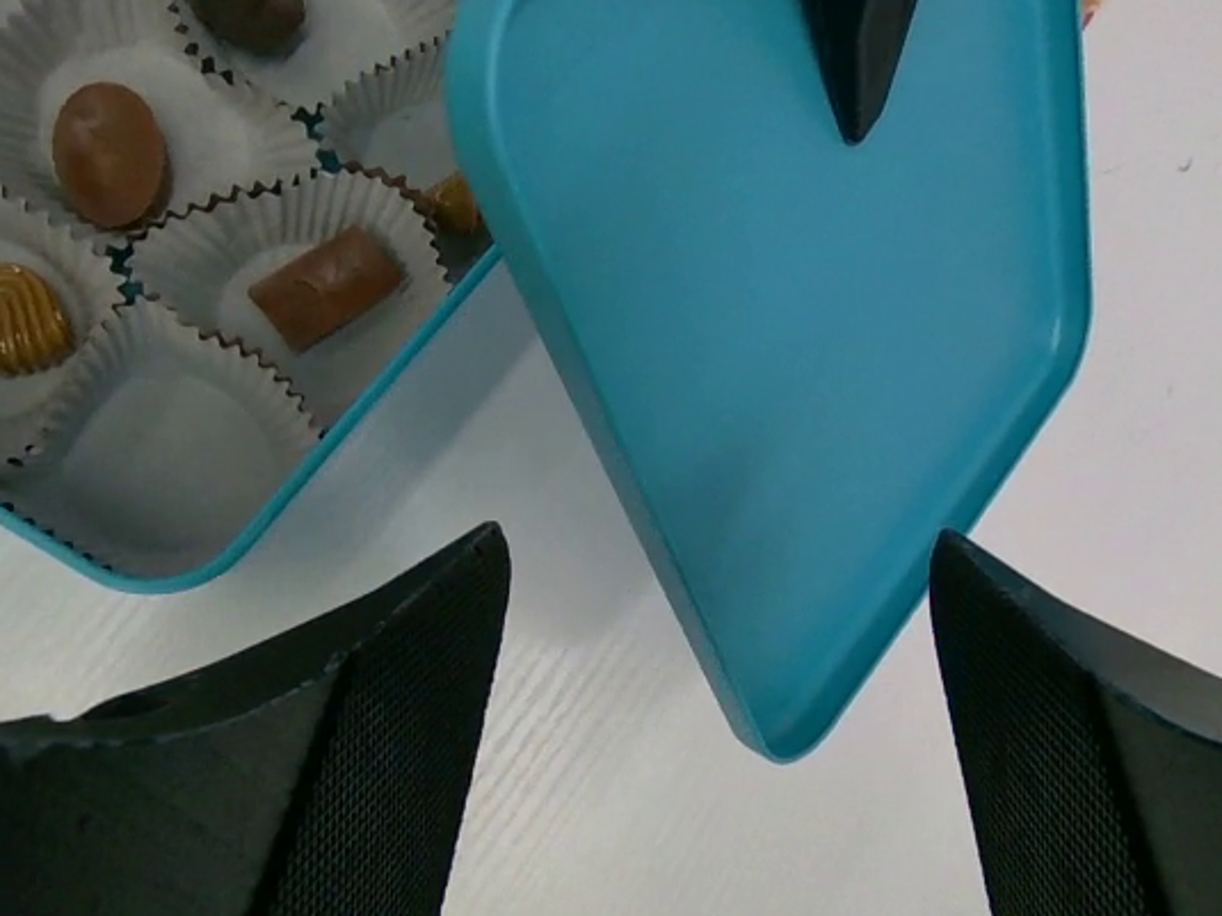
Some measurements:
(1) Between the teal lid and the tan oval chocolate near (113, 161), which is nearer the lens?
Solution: It looks like the teal lid is nearer.
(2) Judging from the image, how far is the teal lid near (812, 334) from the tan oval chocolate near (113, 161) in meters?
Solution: Best guess: 0.187 m.
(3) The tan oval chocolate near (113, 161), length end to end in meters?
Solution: It measures roughly 0.038 m.
